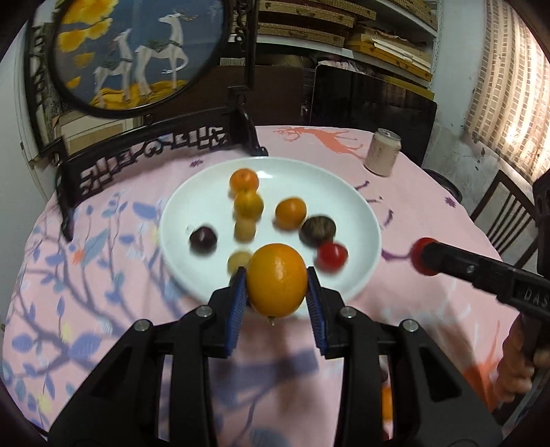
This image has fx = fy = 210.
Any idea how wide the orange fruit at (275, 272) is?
approximately 3.2 centimeters
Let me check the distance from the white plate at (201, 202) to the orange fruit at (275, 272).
approximately 20.1 centimeters
